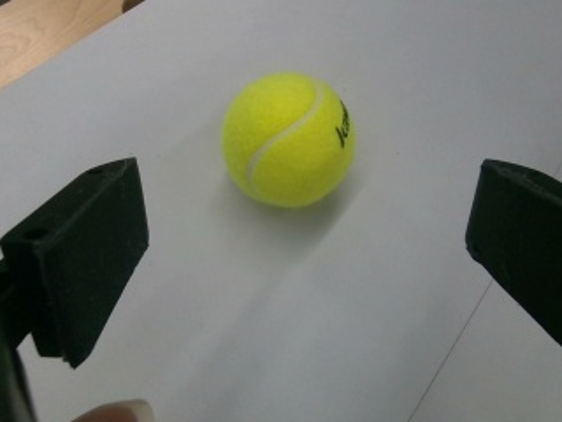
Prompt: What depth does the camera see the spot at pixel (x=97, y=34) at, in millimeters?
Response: 266 millimeters.

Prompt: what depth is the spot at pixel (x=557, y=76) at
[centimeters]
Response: 27.4 centimeters.

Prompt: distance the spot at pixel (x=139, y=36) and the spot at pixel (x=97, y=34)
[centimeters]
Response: 2.9 centimeters.

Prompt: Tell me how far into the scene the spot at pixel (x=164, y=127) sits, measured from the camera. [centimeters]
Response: 23.3 centimeters.

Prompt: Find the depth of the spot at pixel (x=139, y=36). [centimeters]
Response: 26.7 centimeters.

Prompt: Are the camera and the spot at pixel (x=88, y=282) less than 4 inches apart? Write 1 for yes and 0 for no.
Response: 1

